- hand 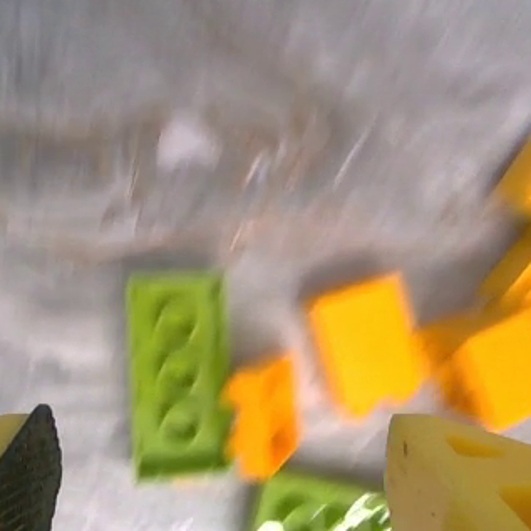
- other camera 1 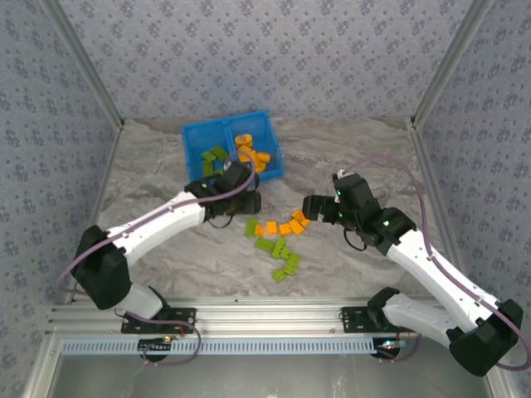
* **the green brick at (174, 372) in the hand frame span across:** 3 cm
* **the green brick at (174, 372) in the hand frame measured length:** 6 cm
